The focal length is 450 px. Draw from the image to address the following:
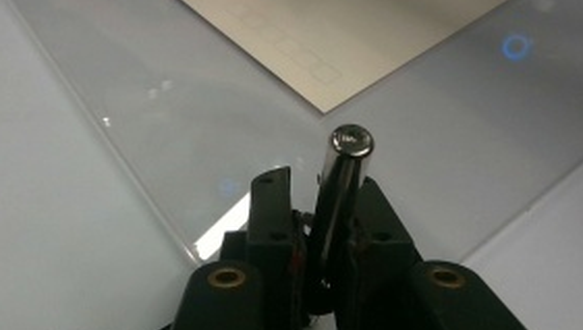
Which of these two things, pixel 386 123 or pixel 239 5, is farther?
pixel 239 5

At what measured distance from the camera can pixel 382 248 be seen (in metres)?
0.08

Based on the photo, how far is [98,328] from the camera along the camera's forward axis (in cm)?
10.8

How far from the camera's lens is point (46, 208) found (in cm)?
12.9

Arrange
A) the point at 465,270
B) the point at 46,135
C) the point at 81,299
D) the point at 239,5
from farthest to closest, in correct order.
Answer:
the point at 239,5, the point at 46,135, the point at 81,299, the point at 465,270

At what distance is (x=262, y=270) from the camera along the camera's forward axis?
0.259 feet

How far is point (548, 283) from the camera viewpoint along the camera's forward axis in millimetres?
128

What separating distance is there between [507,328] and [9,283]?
0.384 feet

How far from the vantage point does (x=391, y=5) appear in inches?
8.21

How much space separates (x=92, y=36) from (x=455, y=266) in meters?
0.17

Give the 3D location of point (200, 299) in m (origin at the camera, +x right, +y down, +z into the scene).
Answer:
(-0.014, 0.020, 0.066)

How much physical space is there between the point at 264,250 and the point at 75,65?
130mm

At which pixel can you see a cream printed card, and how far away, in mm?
(316, 7), 203 mm

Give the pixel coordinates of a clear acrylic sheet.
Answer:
[171,100]

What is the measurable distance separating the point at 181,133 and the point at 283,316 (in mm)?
89

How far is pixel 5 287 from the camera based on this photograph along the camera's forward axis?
11.3 cm

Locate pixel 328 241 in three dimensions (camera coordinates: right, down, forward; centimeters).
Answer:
(0.7, 1.5, 8.7)

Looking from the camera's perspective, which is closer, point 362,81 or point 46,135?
point 46,135

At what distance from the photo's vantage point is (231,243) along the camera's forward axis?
0.287ft
